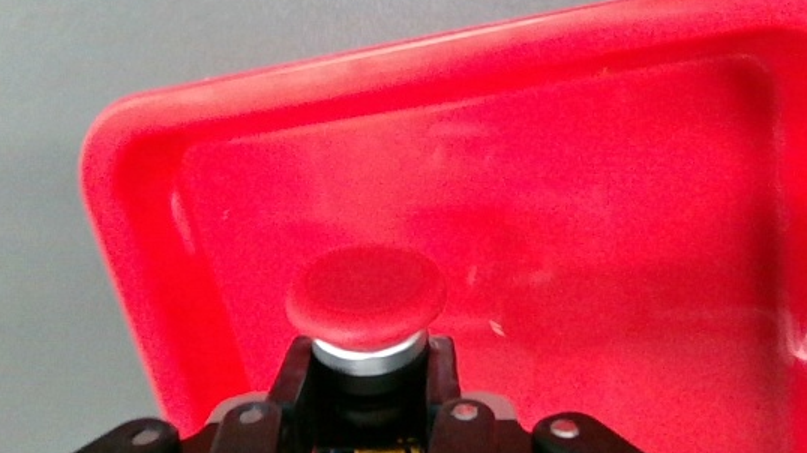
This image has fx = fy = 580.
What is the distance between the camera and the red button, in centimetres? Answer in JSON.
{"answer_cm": 13.9}
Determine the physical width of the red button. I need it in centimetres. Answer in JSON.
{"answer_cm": 3.8}
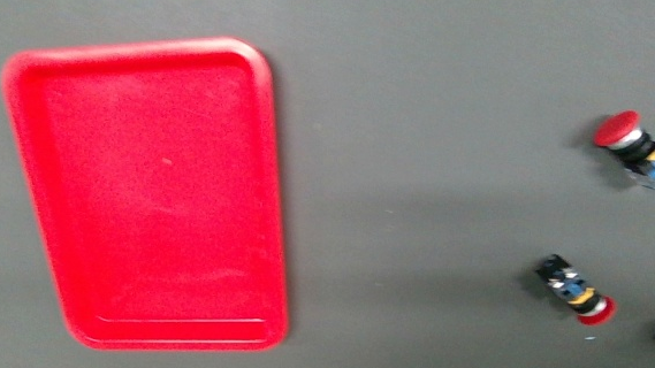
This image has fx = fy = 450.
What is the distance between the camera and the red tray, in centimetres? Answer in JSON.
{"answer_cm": 48.9}
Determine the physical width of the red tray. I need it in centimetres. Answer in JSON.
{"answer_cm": 27.2}
